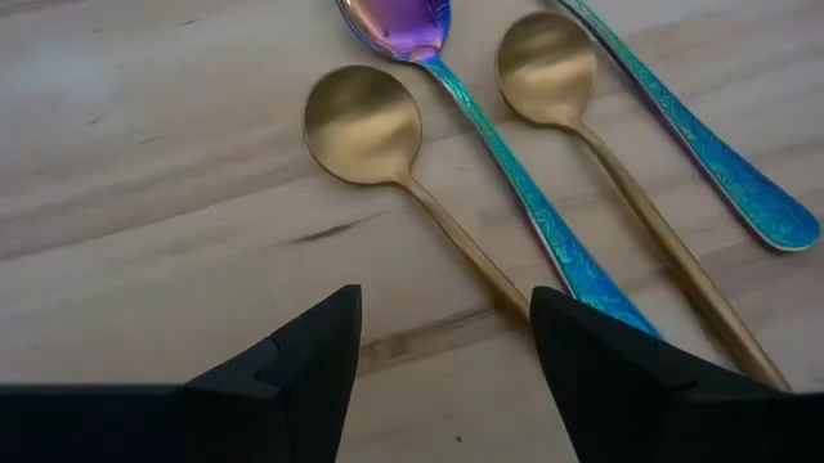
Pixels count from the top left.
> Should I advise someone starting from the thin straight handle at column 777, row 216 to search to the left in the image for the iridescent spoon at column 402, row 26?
yes
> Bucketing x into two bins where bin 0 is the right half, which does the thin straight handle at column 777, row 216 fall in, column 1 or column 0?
column 0
